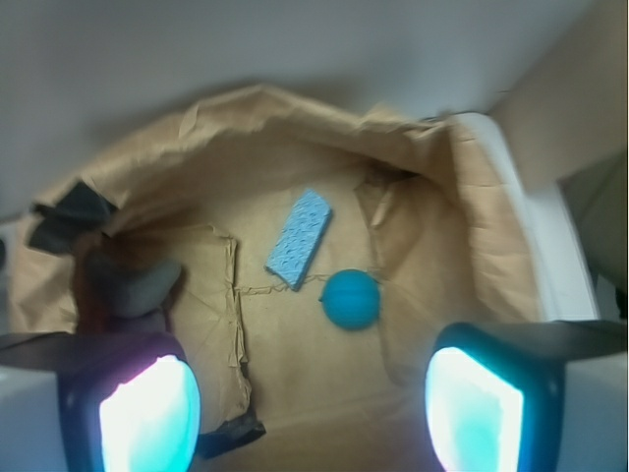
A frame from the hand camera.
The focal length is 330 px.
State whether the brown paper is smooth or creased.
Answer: Creased and wrinkled
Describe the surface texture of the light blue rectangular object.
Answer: Dimpled, with small pits
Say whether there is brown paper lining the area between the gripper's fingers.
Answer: Yes, there is.
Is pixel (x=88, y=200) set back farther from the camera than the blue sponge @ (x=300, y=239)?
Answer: no
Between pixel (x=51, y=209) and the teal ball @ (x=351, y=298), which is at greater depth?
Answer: the teal ball @ (x=351, y=298)
